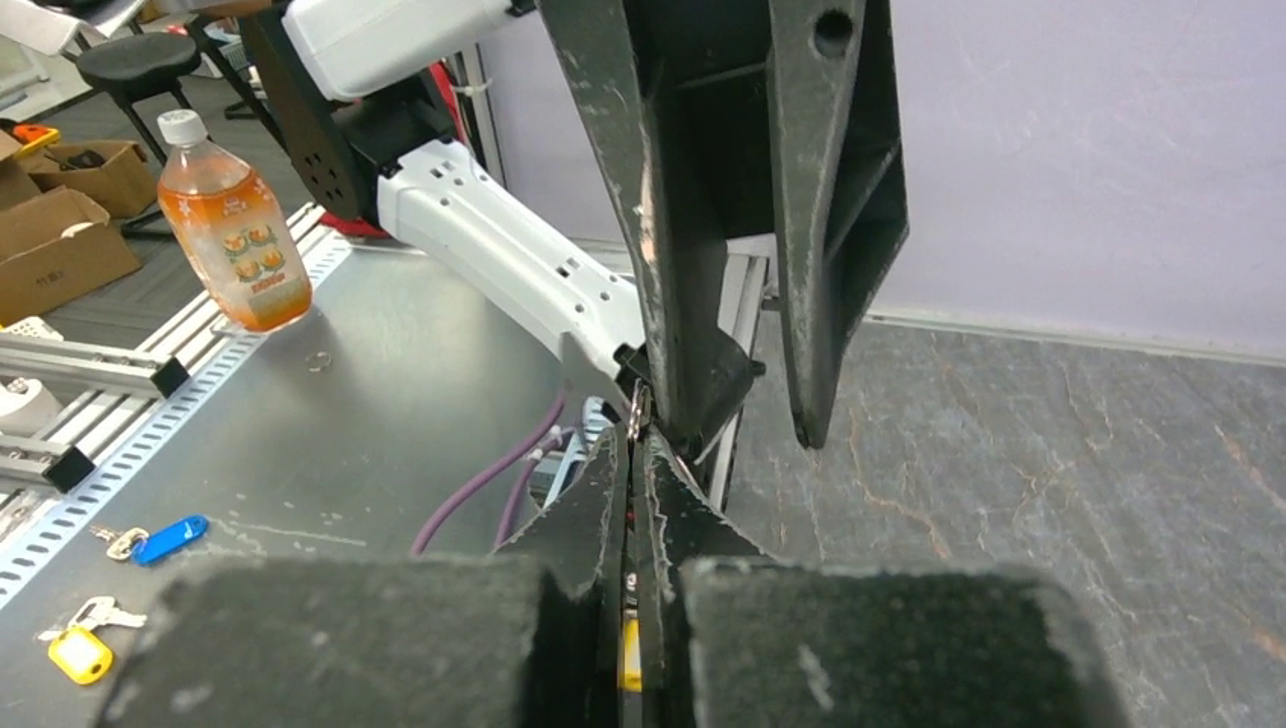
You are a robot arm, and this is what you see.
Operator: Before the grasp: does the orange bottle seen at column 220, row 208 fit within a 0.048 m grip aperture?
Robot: no
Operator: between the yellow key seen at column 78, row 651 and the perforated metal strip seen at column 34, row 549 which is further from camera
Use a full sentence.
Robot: Of the pair the yellow key seen at column 78, row 651 and the perforated metal strip seen at column 34, row 549, the one farther out is the perforated metal strip.
